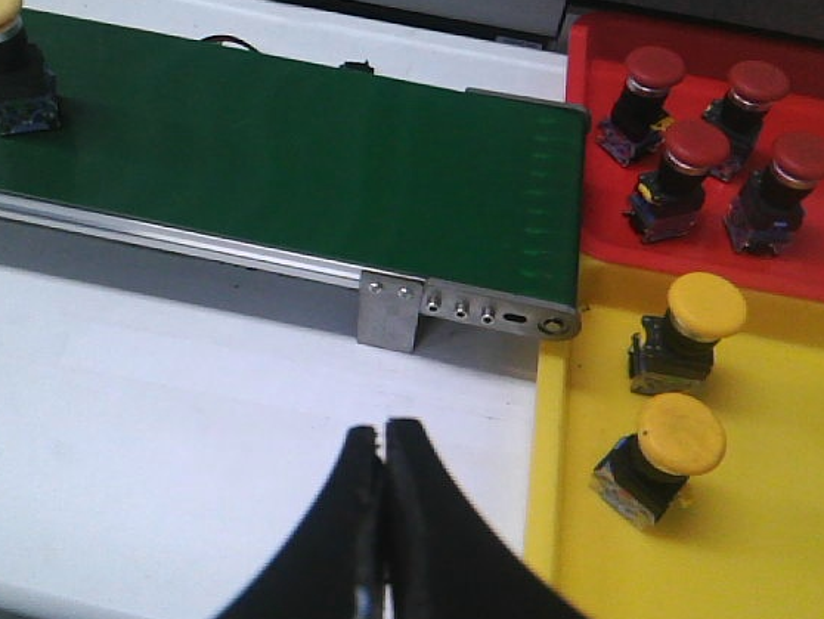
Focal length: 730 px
Input: Which way does the red button at <656, 68> travel if it's shoved outward, away from the photo's middle, left or right?
Output: Right.
Input: Sorting by position in the frame with the lowest in the image listed first, which of the red button at <656, 68> or the yellow button at <682, 439> comes first?
Output: The yellow button.
Input: Assuming x increases rightward, does the yellow button at <682, 439> have a larger x-coordinate than the image's centre pixel?
Output: Yes.
Input: Which way, right or left, would I slide the gripper in a photo edit to move it away from the red button at <656, 68>?
Output: Left.
